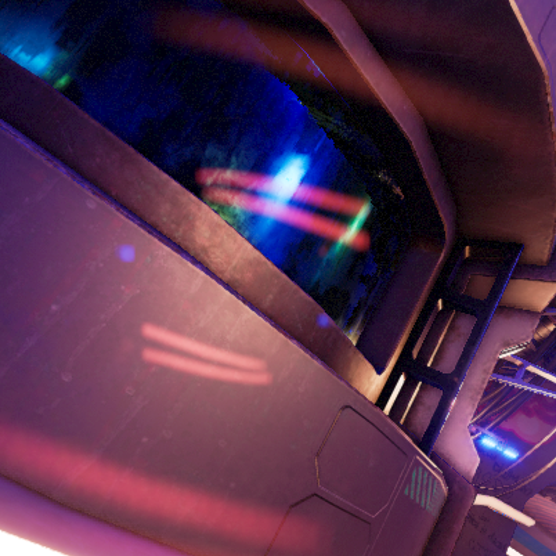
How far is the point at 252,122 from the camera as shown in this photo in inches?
81.9

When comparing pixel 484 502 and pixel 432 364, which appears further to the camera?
pixel 484 502

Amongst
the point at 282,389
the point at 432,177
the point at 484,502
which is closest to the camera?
the point at 282,389

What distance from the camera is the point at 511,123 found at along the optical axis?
2.36 metres

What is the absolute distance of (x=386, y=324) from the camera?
9.60ft

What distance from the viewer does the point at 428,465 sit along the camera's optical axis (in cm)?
201

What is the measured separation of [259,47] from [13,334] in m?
1.75

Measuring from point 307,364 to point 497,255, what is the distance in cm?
231

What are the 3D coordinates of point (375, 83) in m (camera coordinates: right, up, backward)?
(0.46, 0.95, -2.25)

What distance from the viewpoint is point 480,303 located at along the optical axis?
2.98m

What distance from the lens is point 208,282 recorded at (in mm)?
1175

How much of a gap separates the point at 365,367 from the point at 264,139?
1.34 m

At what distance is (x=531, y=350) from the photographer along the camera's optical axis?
13.2 metres

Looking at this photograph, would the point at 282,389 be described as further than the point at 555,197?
No

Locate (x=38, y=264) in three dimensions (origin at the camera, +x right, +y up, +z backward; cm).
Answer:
(-57, 3, -100)

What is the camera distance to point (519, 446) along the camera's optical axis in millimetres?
20021

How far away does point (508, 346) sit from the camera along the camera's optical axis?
355 centimetres

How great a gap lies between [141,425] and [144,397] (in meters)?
0.07

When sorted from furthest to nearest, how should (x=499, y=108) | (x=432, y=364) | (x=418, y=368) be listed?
(x=432, y=364), (x=418, y=368), (x=499, y=108)

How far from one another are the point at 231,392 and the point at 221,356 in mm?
111

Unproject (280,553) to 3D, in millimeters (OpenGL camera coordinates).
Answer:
(2, -866, -1364)

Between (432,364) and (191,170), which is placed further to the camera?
(432,364)

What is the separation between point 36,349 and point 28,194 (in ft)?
1.20
